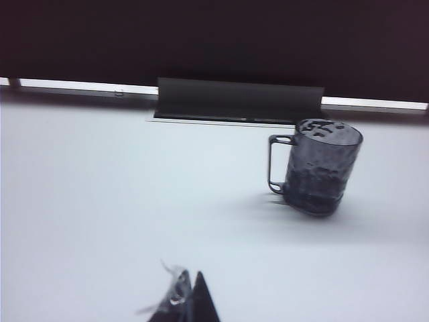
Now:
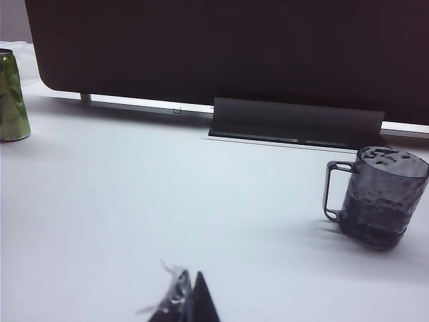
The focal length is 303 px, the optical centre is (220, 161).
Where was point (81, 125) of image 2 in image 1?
[11, 113]
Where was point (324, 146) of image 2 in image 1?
[270, 123]
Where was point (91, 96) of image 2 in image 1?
[21, 81]
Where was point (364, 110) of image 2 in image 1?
[305, 86]
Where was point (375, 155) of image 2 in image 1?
[312, 127]
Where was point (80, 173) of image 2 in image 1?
[12, 165]
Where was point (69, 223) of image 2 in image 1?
[1, 219]
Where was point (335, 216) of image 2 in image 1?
[279, 188]
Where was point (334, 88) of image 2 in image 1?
[277, 66]
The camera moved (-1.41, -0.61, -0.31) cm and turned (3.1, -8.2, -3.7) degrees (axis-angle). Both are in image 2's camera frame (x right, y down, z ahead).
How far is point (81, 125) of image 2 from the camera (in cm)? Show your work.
Same point in image 1: (11, 113)
Lens distortion: small
With the camera's turn undone = (11, 113) rotated by (-3.1, 8.2, 3.7) degrees = (73, 122)
Parallax in x = 73 - 81 = -8 px, too small to triangulate
Estimated depth ≈ 61.7 cm
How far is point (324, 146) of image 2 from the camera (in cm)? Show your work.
Same point in image 1: (270, 123)
Lens distortion: small
With the camera's turn undone = (270, 123) rotated by (-3.1, 8.2, 3.7) degrees = (317, 143)
Parallax in x = 317 - 324 = -7 px, too small to triangulate
Estimated depth ≈ 60.9 cm
